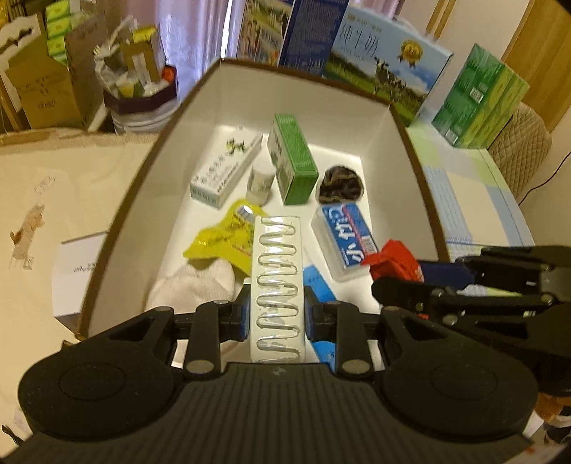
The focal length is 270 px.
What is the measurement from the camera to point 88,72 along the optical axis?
665 millimetres

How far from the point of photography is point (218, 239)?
0.255 m

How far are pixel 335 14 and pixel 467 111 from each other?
385 millimetres

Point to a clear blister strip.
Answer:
(276, 271)

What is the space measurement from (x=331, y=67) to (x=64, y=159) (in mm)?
823

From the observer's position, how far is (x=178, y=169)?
0.254 m

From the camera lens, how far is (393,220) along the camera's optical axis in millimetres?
284

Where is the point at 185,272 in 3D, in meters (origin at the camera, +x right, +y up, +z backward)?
(-0.077, -0.038, -0.204)

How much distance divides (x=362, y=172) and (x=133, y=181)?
13.05 inches

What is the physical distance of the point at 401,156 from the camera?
0.283 meters

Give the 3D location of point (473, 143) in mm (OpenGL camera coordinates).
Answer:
(524, 221, -554)

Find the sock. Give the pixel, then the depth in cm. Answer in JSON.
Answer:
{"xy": [200, 285], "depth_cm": 19.3}

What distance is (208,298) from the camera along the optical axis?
19.4 centimetres

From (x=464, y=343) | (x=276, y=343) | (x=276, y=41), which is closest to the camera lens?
(x=464, y=343)

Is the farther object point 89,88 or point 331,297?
point 89,88

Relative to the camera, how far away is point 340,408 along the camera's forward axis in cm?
4.6

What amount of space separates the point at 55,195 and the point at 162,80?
56.0 centimetres

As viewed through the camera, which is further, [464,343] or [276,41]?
[276,41]

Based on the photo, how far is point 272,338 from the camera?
4.78 inches

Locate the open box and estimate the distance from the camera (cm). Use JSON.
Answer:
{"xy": [410, 150], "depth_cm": 26.7}
